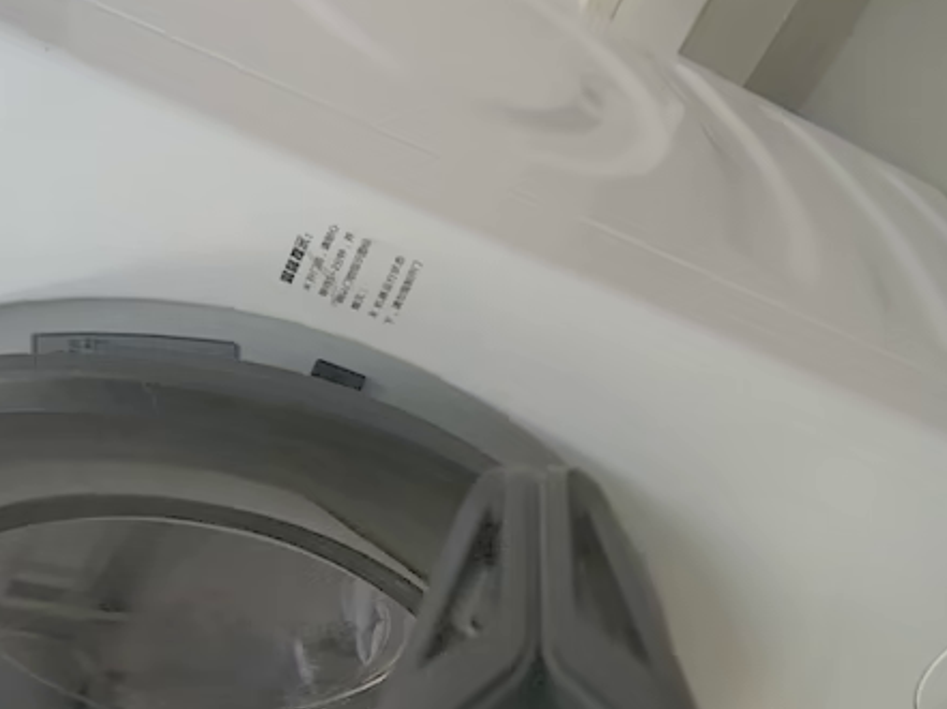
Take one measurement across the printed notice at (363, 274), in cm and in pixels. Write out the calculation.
Physical size: about 4.7 cm
Endpoints: (289, 248), (412, 291)
Size in the image = sqrt((412 - 289)^2 + (291 - 248)^2) = 130 px
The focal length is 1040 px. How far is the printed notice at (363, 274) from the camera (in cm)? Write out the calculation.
Distance from the camera = focal length * physical size / size in the image = 1040 * 4.7 / 130 = 37.6 cm
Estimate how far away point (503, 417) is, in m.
0.408
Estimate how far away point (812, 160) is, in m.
0.676
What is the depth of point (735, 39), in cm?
111.8
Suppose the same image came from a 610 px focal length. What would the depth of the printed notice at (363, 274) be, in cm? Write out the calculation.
Distance from the camera = focal length * physical size / size in the image = 610 * 4.7 / 130 = 22.1 cm
